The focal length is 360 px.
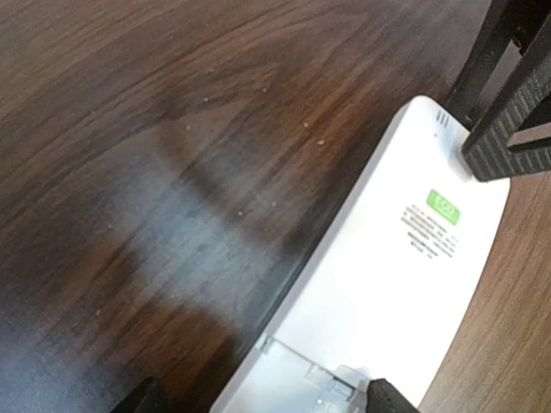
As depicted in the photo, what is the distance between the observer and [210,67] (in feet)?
0.421

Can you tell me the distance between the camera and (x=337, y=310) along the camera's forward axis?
9.8 centimetres

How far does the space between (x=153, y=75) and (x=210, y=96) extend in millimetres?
23

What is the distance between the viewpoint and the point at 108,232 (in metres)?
0.106

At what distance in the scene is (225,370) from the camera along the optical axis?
0.103 meters

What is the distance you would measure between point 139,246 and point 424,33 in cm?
16.5

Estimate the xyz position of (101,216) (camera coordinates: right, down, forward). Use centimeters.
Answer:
(-5.5, 0.3, 10.6)

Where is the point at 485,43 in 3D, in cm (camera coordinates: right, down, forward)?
(8.2, -6.3, 11.5)

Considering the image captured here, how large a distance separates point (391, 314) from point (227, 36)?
0.118 meters

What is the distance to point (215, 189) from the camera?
0.384 feet

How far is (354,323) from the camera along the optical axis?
0.098 meters

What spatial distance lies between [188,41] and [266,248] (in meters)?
0.086

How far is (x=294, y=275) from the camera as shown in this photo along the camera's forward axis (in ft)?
0.378

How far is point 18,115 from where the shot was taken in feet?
0.352

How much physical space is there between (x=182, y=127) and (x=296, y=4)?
0.081 metres

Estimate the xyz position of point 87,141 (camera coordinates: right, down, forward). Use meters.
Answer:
(-0.064, -0.023, 0.111)

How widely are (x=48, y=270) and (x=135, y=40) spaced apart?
0.092 metres

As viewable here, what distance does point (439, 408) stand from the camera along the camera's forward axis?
114mm
